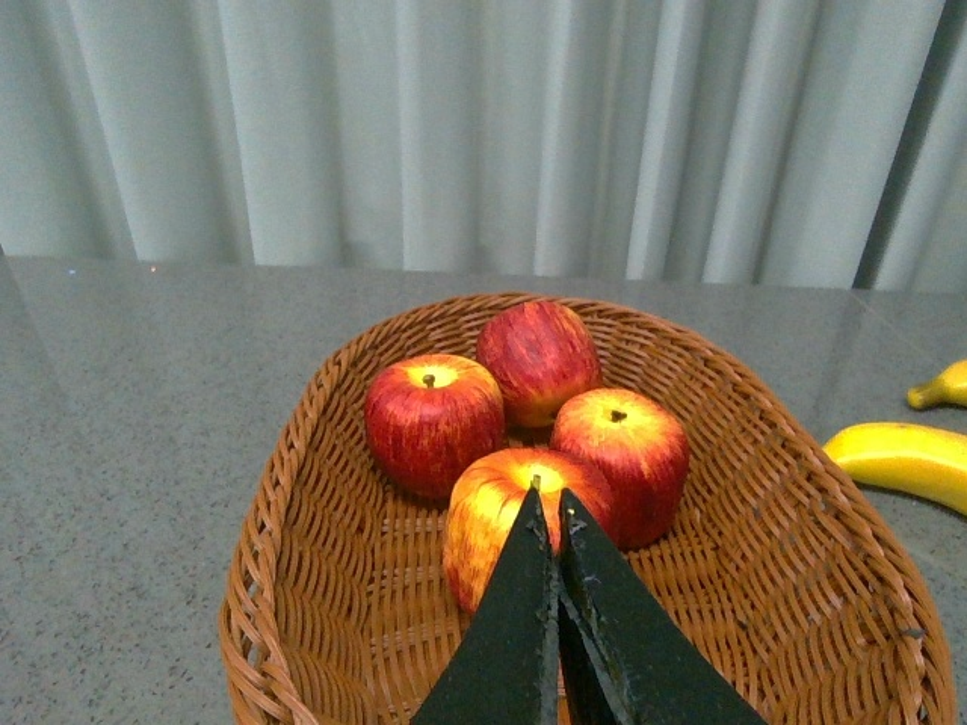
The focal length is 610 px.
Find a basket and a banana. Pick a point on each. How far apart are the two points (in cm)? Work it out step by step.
Basket: pixel (780, 573), depth ≈ 25.3 cm
Banana: pixel (914, 459), depth ≈ 33.2 cm
Difference in the image plane ≈ 12.0 cm
Depth difference = 33.2 - 25.3 = 7.9 cm
Distance = √(difference in the image plane² + depth difference²) = √(12.0² + 7.9²) = 14.4 cm
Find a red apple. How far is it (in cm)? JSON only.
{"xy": [491, 487], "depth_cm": 23.3}
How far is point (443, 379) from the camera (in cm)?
30.3
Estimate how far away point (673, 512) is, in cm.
28.3
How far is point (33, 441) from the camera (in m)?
0.377
